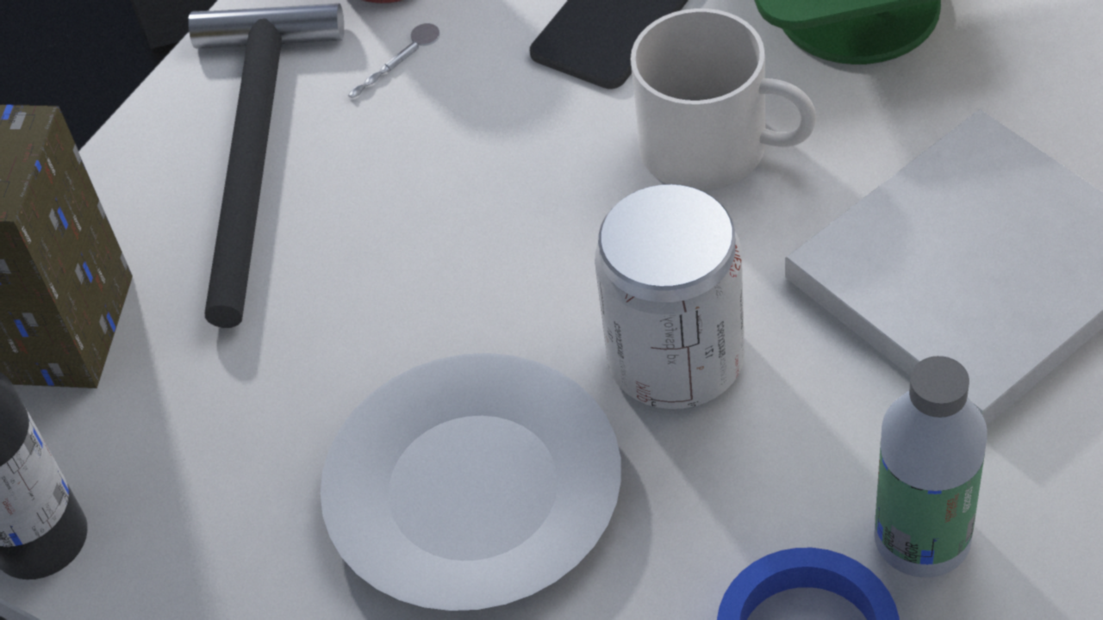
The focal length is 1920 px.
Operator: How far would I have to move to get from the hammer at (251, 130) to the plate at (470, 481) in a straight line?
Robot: 325mm
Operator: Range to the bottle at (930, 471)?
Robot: 1013mm
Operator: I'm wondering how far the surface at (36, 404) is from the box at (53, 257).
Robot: 122mm
